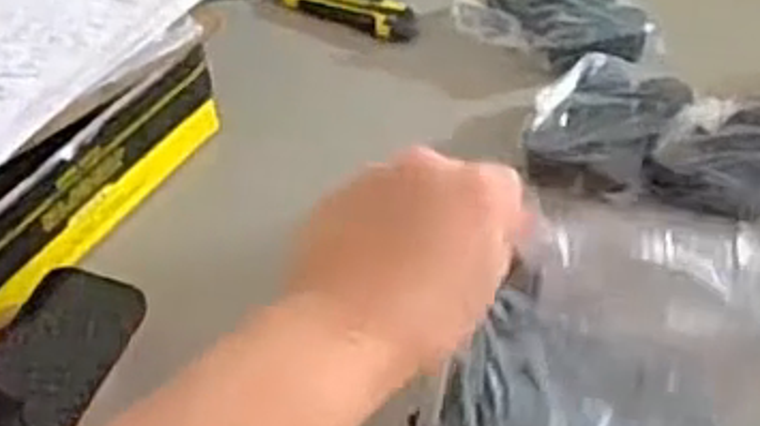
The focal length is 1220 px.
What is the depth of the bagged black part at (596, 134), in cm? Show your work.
Edge pixels: (534, 101), (692, 100)
Real size ≈ 12.9 cm
Apparent size = √((692 - 534)² + (101 - 100)²) = 158 px
Depth = focal length · real size / apparent size = 1220 · 12.9 / 158 = 99.6 cm
